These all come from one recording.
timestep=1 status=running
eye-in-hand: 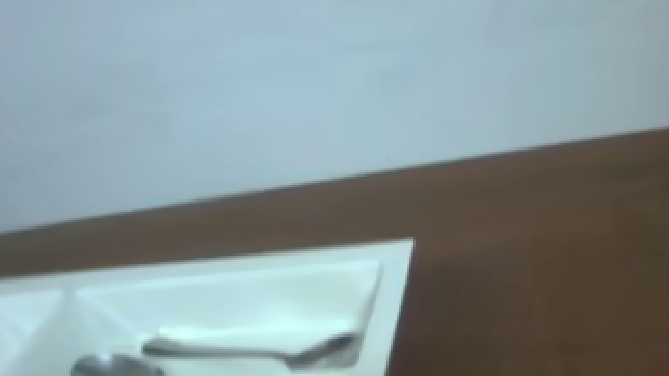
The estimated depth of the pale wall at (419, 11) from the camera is 59 centimeters.
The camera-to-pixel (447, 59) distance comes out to 61 centimeters.
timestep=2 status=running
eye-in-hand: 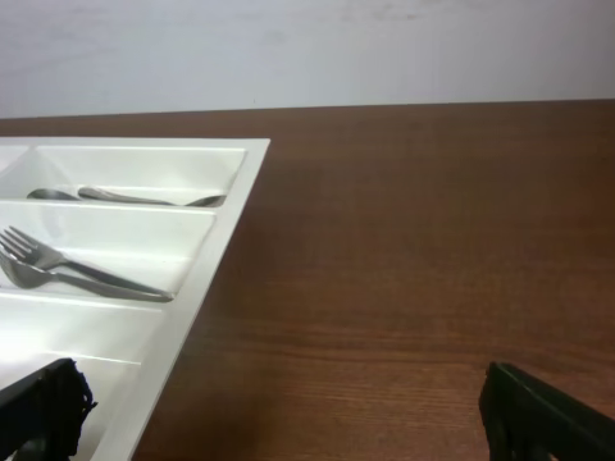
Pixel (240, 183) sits 38 centimeters from the camera.
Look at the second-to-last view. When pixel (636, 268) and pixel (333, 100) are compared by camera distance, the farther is pixel (333, 100).
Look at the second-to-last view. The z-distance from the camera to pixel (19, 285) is 58 centimeters.
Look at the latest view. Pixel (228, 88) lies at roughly 59 centimeters from the camera.
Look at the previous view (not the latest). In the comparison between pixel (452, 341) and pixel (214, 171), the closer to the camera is pixel (452, 341).
